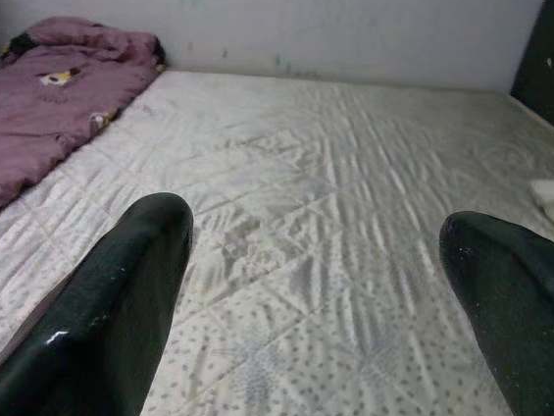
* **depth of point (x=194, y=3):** 131.8 centimetres
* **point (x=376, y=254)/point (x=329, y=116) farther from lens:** Point (x=329, y=116)
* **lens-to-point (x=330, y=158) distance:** 93.3 centimetres
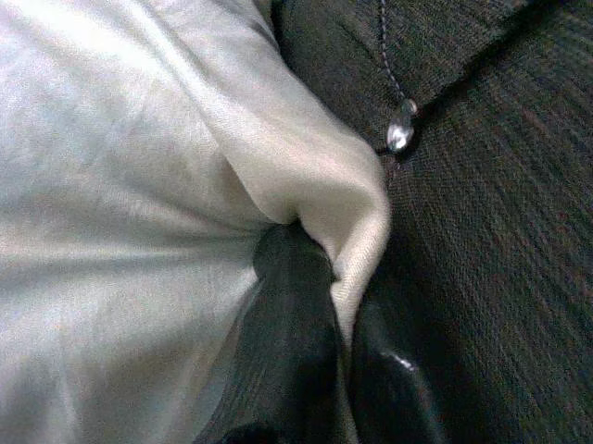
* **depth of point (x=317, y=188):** 7.1 centimetres
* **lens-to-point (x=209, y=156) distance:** 7.9 centimetres
